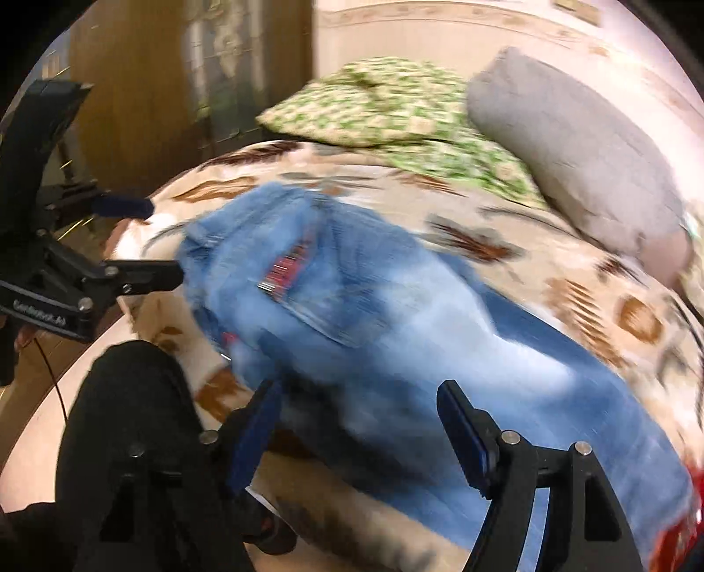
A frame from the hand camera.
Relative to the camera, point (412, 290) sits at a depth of 19.5cm.
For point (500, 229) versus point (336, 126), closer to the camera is point (500, 229).
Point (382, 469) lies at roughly 14.1cm from the camera.
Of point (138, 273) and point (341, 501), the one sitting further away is point (341, 501).
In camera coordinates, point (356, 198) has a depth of 37.6cm.
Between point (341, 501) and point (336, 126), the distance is 61.9cm.
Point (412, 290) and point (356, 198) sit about 23.9cm from each other.
